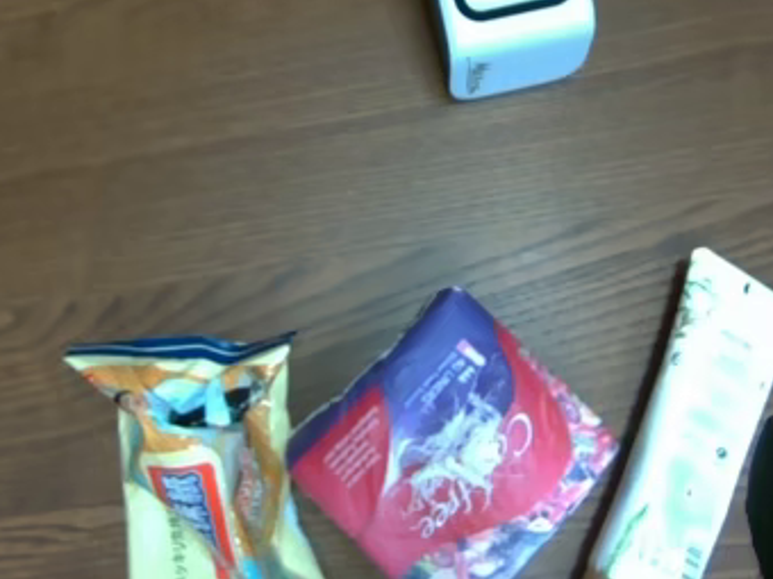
How far off is the cream tube from the hand's fingertips? Measure in cm. Format: JSON
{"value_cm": 39.0}

